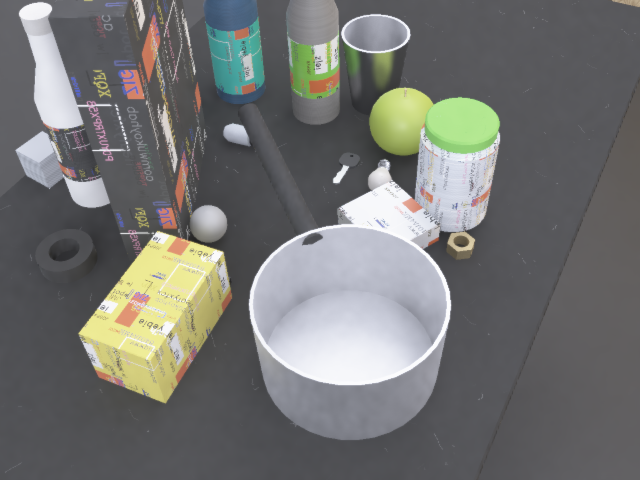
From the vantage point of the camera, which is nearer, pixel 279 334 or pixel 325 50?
pixel 279 334

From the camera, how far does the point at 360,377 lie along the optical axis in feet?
2.263

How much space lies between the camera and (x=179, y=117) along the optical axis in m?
0.776

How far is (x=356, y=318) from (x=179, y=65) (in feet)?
1.042

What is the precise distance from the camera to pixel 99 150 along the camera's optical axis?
0.682m

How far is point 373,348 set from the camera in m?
0.711

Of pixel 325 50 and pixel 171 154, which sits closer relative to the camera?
pixel 171 154

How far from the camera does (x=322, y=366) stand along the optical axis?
699 mm

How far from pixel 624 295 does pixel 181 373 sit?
3.579 ft

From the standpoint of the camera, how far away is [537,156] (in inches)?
34.97

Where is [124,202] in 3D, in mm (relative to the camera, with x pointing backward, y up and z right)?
(-732, 36, -190)

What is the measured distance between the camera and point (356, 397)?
59.5 centimetres

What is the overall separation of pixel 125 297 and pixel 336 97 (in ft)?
1.285

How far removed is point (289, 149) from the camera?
910 mm

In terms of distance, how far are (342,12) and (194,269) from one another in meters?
0.572

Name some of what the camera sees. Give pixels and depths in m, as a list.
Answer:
- cup (374,65): 0.880 m
- box (158,316): 0.659 m

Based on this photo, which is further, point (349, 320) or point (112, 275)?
point (112, 275)

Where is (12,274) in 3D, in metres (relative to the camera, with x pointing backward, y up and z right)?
(-0.791, -0.036, -0.323)
